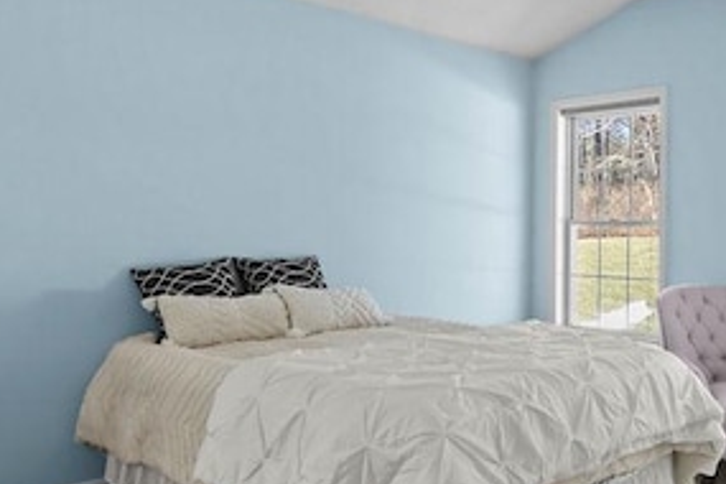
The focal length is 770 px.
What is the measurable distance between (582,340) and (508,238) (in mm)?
2528

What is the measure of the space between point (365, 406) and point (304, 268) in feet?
7.38

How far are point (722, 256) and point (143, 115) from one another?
344 centimetres

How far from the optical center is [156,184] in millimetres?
4214

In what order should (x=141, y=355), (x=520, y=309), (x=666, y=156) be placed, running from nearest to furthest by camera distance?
1. (x=141, y=355)
2. (x=666, y=156)
3. (x=520, y=309)

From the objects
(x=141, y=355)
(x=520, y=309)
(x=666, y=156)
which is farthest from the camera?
(x=520, y=309)

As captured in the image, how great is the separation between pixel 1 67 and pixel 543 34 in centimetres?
340

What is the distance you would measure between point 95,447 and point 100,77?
68.6 inches

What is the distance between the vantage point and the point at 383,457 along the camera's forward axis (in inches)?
85.7

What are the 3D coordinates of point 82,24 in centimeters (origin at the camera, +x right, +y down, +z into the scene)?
(-127, -103, 401)

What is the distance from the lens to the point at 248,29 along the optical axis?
4510 mm

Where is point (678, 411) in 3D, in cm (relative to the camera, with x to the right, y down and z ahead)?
(123, 66, 280)

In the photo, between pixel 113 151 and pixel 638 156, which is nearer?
pixel 113 151

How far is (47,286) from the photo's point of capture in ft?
12.9

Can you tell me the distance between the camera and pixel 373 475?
2.18 metres

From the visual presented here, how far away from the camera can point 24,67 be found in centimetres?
385

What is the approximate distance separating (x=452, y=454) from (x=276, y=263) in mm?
2459

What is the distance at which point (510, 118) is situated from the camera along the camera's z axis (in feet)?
18.8

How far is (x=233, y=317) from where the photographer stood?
3.82 meters

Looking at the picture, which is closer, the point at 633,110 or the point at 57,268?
the point at 57,268

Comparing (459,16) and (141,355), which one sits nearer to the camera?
(141,355)

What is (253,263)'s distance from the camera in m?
4.39

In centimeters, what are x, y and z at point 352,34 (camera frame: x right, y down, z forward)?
(-3, -129, 492)
